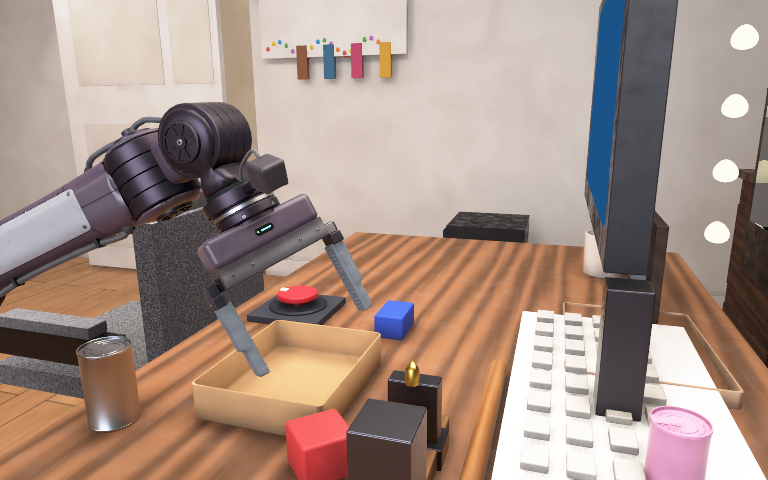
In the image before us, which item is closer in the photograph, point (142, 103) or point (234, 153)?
point (234, 153)

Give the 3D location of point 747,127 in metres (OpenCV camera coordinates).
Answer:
(1.870, -0.579, 2.823)

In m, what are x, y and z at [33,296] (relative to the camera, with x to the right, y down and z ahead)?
(-2.220, 0.358, 3.474)

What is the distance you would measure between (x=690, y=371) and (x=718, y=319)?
30.3 cm

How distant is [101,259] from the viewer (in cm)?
404.7

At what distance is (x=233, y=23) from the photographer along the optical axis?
154.09 inches

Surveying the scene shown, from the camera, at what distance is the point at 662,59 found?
1.983 feet

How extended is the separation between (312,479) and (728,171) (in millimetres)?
1109

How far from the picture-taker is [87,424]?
0.68 m

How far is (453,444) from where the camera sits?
63.6cm

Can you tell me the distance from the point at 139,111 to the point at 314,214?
3.58 metres

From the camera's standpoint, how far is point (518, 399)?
27.16 inches

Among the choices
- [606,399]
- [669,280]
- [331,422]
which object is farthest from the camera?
[669,280]

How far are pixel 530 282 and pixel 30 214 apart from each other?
95.3 cm

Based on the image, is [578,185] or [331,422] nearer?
[331,422]

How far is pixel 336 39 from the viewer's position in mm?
3305

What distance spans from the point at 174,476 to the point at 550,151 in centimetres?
291.2

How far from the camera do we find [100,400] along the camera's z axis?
0.65 m

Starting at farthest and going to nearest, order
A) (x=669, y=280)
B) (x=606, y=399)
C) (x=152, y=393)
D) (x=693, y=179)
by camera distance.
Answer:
(x=693, y=179) → (x=669, y=280) → (x=152, y=393) → (x=606, y=399)

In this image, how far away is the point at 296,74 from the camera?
3.49 meters

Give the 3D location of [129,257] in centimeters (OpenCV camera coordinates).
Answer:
(-183.9, 12.6, 396.3)

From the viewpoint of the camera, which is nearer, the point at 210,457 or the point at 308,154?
the point at 210,457

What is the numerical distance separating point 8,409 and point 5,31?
3237 millimetres
